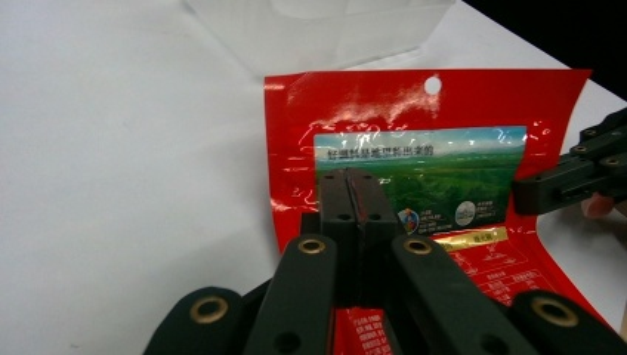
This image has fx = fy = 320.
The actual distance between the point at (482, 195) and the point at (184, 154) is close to 6 inches.
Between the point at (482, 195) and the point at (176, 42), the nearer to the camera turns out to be the point at (482, 195).
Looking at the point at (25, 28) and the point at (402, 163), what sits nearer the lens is the point at (402, 163).
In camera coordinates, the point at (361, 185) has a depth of 4 inches.
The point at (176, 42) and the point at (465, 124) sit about 8 inches from each other.
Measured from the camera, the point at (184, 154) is 7 inches away.
